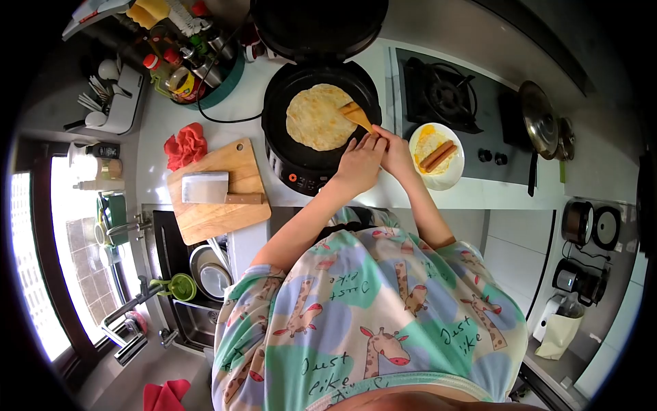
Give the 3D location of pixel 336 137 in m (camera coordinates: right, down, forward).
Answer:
(0.007, -0.176, 0.531)

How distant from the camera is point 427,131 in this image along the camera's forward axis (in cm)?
56.6

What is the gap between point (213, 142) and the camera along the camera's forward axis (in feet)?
1.883

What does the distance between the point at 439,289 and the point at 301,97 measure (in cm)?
53.8

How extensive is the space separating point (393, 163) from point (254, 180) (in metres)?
0.383

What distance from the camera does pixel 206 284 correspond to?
71.1 cm

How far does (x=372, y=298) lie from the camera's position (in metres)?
0.229

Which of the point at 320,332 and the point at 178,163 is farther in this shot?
the point at 178,163

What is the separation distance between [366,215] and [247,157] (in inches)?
14.55

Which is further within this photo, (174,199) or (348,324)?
(174,199)

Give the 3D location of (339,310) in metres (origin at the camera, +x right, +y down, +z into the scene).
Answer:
(0.007, 0.122, 0.220)

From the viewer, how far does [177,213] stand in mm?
568

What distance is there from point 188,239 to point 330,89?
0.656 meters

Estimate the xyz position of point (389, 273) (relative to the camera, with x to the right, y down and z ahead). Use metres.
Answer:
(0.072, 0.089, 0.258)

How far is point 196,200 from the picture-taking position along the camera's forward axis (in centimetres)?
56.6

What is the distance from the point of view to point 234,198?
0.556 m

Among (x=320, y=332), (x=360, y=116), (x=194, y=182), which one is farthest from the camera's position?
(x=194, y=182)

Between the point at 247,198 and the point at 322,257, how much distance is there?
13.55 inches

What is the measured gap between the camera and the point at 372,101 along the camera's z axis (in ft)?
1.697

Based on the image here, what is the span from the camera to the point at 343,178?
14.95 inches

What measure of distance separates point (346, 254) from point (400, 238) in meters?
0.097

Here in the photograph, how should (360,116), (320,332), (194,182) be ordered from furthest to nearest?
1. (194,182)
2. (360,116)
3. (320,332)
